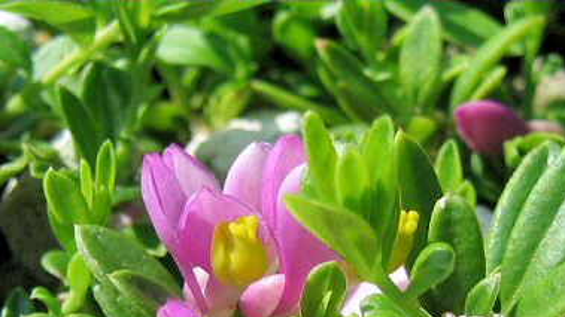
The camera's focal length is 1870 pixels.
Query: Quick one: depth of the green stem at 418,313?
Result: 18.8 cm
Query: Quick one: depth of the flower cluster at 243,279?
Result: 19.1 cm
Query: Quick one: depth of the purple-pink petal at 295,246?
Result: 19.1 cm
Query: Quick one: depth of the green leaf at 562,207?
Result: 20.0 cm
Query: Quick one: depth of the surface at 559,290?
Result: 18.5 cm
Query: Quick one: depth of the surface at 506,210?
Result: 20.7 cm
